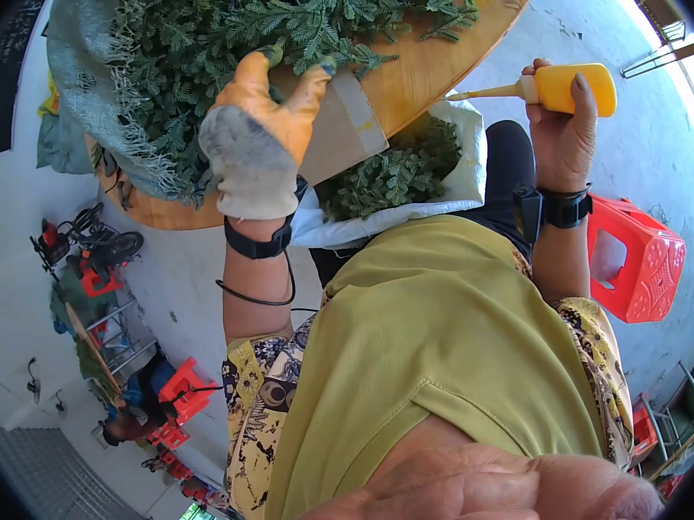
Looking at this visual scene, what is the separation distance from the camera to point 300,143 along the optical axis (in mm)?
196

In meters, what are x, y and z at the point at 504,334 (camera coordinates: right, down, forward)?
(0.137, 0.066, 0.197)

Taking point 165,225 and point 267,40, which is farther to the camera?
point 165,225

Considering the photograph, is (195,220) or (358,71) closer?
(358,71)

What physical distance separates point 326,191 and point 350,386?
454mm

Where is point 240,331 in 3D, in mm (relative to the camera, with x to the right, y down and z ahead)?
(-135, 91, 312)

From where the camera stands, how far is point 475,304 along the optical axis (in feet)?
0.741

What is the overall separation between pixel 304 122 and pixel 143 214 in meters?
0.523

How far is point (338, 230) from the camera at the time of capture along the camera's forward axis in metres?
0.499

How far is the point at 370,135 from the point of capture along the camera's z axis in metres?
0.278

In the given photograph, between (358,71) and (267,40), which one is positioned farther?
(358,71)

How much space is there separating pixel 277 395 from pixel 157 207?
46.9 cm

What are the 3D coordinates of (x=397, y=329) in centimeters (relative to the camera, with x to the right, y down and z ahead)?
(4.7, 6.4, 24.0)

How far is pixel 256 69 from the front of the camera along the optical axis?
0.148 m

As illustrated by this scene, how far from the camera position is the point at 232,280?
0.917ft

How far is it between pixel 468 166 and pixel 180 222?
529 mm

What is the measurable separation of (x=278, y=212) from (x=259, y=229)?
0.084 ft

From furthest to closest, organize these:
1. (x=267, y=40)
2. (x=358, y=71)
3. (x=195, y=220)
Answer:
(x=195, y=220)
(x=358, y=71)
(x=267, y=40)

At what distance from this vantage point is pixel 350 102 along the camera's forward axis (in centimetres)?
26.9

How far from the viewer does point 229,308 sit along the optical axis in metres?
0.302

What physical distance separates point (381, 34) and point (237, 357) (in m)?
0.412

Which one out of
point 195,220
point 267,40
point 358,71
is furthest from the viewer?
point 195,220

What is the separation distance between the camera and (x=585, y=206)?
20.1 centimetres
